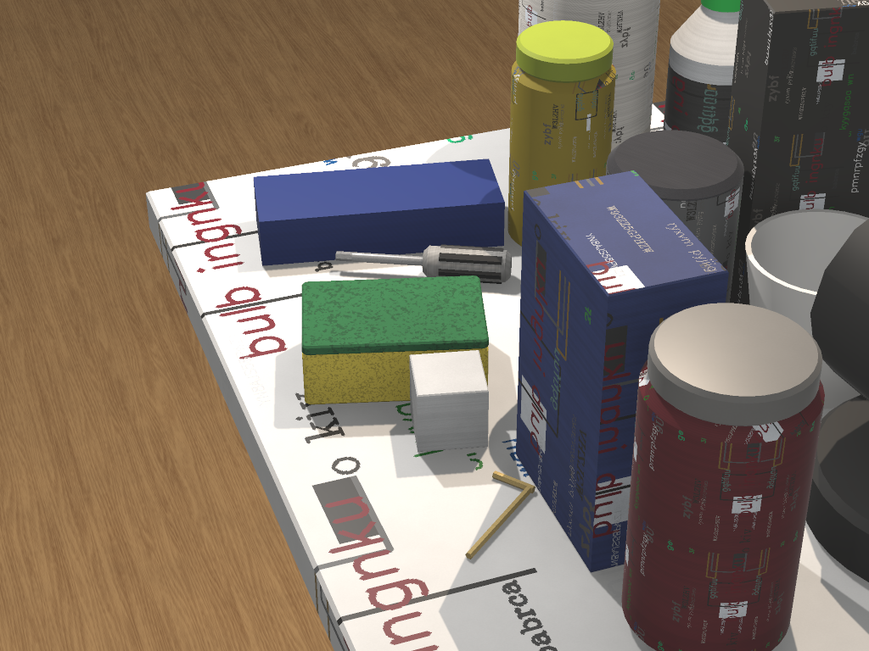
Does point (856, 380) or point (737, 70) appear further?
point (737, 70)

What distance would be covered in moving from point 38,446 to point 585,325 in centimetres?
129.4

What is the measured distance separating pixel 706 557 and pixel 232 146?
6.160 feet

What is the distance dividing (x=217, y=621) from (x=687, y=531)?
1059mm

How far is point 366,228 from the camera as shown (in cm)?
104.8

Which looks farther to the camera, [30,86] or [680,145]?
[30,86]

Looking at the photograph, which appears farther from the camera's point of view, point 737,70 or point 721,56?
point 721,56

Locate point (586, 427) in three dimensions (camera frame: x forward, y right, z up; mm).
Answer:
(791, 70, -47)

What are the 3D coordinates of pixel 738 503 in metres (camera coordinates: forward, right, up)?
(0.713, 0.126, -0.074)

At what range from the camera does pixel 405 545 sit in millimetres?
842

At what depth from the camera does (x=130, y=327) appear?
214.1 cm

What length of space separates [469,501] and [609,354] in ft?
0.494

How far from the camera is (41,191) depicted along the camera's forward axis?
2.419 meters

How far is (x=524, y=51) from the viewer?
0.992 metres

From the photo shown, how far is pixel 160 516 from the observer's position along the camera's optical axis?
184.6 cm

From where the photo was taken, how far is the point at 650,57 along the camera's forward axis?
42.58 inches

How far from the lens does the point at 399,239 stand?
3.465ft
